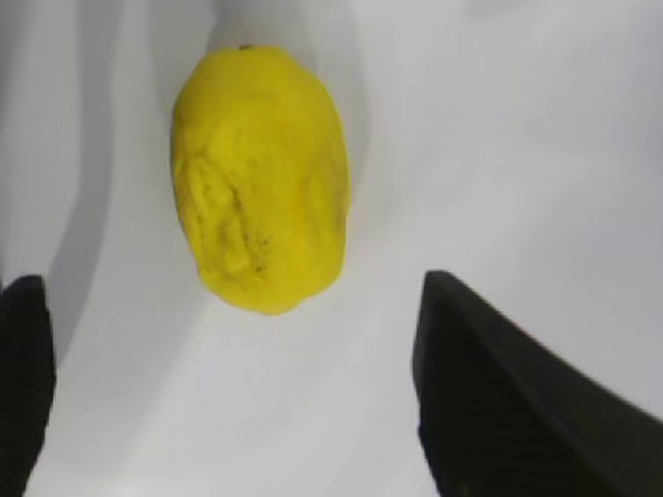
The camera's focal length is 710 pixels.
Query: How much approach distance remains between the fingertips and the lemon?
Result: Around 5.8 centimetres.
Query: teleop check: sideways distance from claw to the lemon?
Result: 0.9 centimetres to the right.
